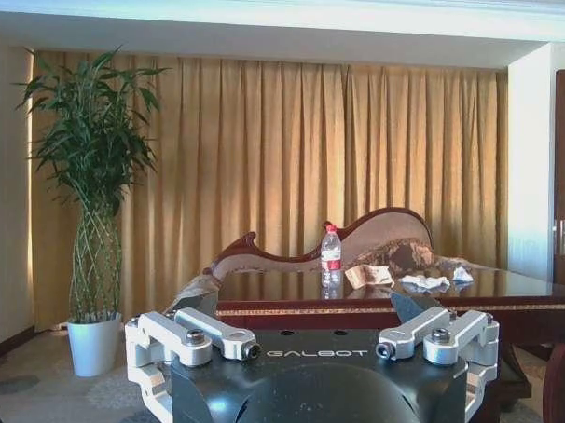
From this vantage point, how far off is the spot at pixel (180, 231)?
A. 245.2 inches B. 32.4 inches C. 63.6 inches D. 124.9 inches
D
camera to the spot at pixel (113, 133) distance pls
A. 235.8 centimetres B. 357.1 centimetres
A
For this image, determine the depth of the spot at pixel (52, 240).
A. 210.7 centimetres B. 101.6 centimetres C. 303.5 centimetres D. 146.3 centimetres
C
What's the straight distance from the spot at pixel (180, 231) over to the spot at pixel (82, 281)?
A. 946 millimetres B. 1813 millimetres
A
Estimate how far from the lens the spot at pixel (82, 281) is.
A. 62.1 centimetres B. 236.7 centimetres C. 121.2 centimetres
B
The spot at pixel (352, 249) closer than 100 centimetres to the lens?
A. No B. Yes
A
